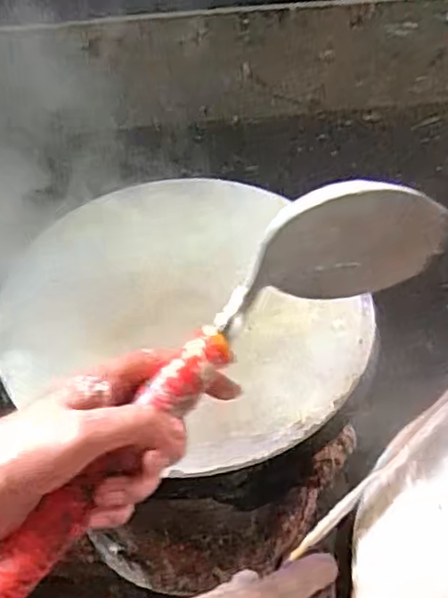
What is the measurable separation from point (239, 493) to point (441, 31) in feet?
2.291

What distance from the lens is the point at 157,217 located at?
0.745m

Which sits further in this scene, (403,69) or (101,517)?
(403,69)

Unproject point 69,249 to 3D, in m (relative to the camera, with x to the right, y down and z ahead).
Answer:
(-0.166, -0.053, 0.701)

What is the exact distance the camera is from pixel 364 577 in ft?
1.675

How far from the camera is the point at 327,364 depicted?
0.641m

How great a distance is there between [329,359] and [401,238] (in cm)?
28.9

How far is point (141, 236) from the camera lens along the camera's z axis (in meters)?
0.724

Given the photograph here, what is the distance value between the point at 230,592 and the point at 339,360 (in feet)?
0.866

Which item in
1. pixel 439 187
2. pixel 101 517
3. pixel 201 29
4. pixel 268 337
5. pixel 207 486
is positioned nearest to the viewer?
pixel 101 517

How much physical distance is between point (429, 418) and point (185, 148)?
622 mm

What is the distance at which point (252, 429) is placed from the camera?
599 mm

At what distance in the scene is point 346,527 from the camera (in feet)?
1.747

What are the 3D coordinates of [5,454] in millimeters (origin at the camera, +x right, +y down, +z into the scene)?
(-99, 71, 288)

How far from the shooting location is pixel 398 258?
15.05 inches

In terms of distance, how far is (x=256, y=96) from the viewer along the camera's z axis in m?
0.977

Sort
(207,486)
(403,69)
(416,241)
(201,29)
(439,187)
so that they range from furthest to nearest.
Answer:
(439,187)
(403,69)
(201,29)
(207,486)
(416,241)

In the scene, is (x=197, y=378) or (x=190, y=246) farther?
(x=190, y=246)

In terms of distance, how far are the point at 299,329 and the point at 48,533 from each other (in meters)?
0.392

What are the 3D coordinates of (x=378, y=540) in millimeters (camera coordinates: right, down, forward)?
(124, 195, 526)

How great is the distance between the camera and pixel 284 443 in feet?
1.940

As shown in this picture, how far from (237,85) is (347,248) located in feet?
2.099
